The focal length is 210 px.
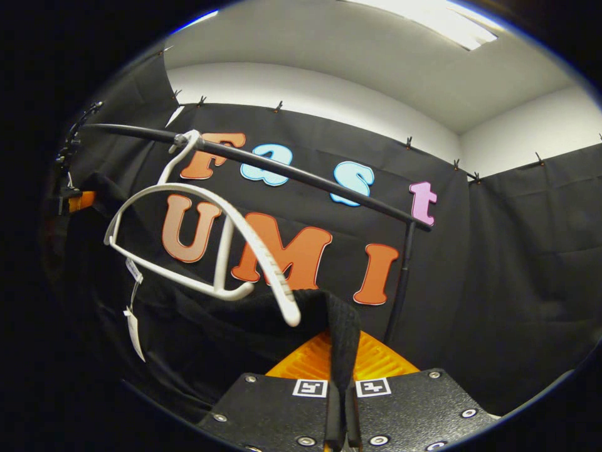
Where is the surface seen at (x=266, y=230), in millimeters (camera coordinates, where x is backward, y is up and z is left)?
(-899, -20, 159)

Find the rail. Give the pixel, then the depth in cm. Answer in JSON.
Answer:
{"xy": [310, 179], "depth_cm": 27.2}

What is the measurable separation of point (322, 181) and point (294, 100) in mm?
1820

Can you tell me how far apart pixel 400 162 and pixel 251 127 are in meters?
0.876

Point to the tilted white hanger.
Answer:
(210, 197)

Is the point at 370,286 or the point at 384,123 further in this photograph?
the point at 384,123

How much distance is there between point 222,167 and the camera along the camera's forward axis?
93.6 centimetres

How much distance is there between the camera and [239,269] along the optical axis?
832 millimetres

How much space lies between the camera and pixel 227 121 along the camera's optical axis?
981 mm

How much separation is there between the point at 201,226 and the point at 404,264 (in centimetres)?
87.1

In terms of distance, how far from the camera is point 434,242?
87.1 cm

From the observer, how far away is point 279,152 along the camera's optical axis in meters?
0.950

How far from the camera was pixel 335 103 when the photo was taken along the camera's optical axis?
1639 mm

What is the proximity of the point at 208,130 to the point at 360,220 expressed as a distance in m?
1.041

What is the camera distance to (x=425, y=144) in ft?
5.451

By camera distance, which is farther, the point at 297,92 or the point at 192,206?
the point at 297,92

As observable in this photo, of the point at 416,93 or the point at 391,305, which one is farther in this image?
the point at 416,93

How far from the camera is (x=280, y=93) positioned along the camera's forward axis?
154.0cm

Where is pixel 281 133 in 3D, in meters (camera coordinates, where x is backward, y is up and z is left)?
(-0.981, 0.565, 0.124)
